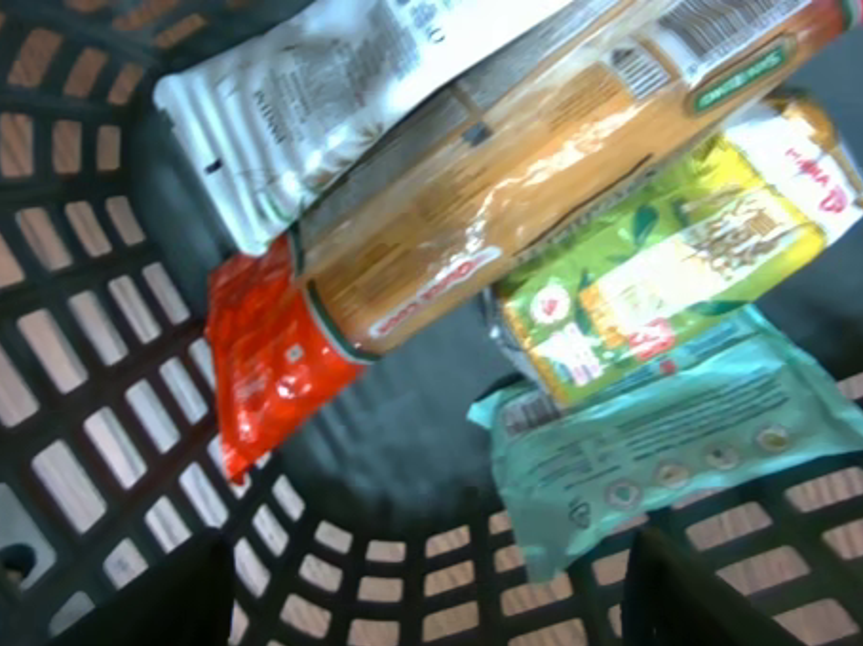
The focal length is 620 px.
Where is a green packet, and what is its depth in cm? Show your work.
Position in the image: (713, 420)
Opposite edges: (500, 494), (817, 364)
Size in the image = √((817 - 500)² + (494 - 364)²) = 343 px
Real size ≈ 13.1 cm
Depth = focal length × real size / size in the image = 620 × 13.1 / 343 = 23.7 cm
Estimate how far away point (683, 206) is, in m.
0.216
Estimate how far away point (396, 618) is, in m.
0.244
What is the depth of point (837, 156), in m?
0.209
